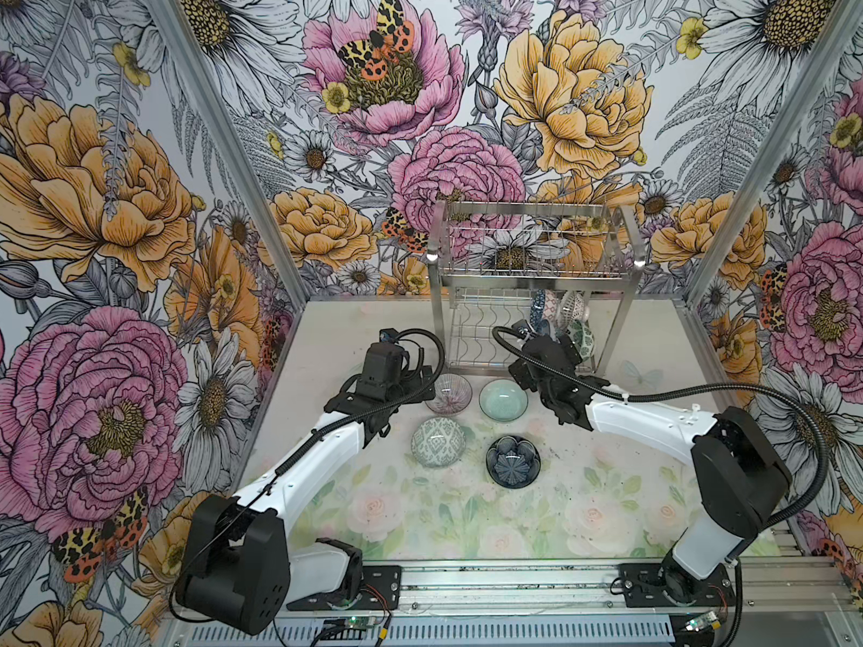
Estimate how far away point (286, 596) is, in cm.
45.9
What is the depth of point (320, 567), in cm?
57.7
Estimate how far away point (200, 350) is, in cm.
81.5
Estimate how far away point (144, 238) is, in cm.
67.9
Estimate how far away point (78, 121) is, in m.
0.569
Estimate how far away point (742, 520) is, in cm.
46.9
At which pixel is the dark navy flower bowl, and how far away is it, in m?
(513, 461), 0.896 m
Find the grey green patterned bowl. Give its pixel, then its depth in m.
(437, 441), 0.925 m
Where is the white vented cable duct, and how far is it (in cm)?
(403, 632), 71.4 cm
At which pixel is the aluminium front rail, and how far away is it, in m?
(788, 587), 0.773 m
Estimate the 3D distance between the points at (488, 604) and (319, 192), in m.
0.964
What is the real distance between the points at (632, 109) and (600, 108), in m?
0.069
